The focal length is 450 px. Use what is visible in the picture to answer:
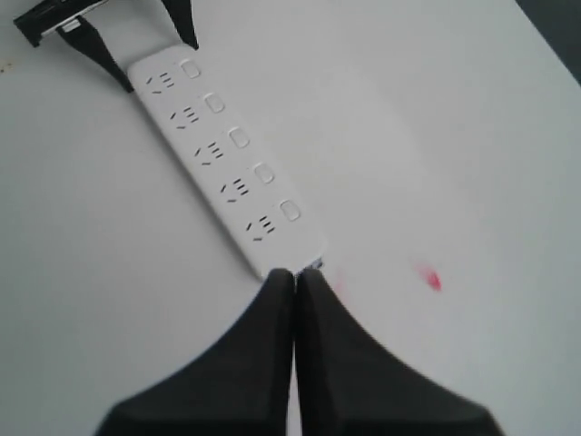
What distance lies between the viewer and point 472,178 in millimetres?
470

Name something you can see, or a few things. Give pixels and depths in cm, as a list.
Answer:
- whole strip [226, 159]: 41.2 cm

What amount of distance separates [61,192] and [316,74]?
0.276m

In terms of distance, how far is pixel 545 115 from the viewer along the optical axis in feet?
1.657

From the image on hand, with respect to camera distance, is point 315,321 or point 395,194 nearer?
point 315,321

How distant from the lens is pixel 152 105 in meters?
0.415

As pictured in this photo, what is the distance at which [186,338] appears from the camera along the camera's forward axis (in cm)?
38.7

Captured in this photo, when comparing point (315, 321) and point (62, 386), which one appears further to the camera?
point (62, 386)

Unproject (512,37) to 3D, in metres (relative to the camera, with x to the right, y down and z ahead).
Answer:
(0.261, -0.189, 0.531)

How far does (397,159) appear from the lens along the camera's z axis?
18.28 inches

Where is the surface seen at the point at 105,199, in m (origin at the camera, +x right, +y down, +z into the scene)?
(-0.168, 0.001, 0.411)

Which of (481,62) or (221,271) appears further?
(481,62)

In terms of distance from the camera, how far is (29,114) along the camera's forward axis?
1.387 ft

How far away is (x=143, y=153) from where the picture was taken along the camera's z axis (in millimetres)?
429

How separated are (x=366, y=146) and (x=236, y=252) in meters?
0.173

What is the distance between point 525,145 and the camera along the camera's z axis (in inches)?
19.29

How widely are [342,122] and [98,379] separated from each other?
326 mm

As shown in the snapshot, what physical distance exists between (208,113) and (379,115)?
0.181m
